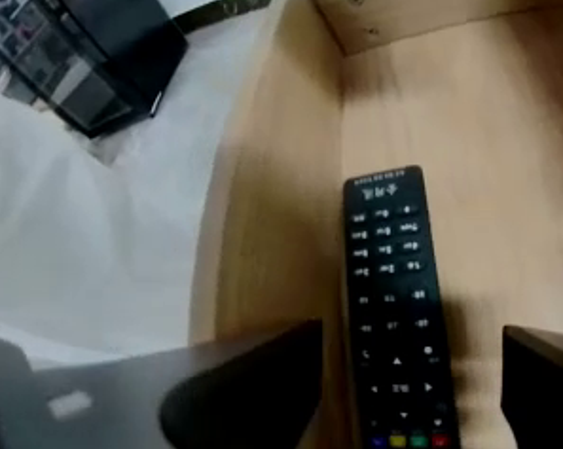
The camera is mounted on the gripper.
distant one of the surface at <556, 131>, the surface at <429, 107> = The surface at <429, 107>
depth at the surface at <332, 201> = 168 mm
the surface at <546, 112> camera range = 107 mm
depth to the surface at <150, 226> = 710 mm
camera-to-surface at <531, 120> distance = 112 mm
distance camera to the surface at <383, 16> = 175 mm
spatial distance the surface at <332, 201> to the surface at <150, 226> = 637 mm
